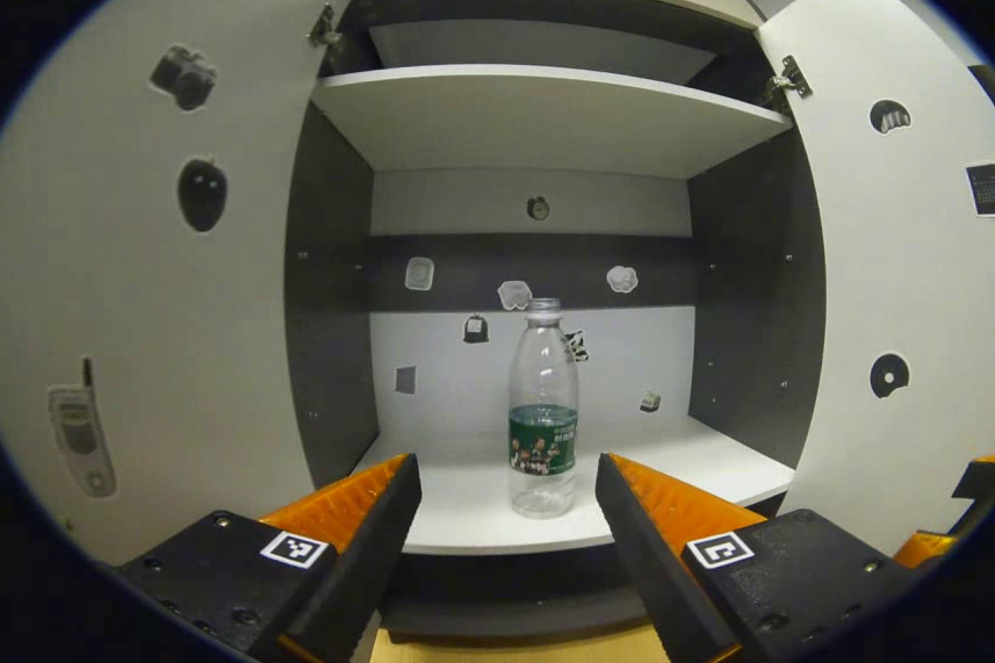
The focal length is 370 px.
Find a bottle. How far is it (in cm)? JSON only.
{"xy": [545, 380], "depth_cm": 29.7}
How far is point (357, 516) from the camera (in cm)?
9.3
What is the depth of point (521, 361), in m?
0.308
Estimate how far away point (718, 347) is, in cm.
47.0
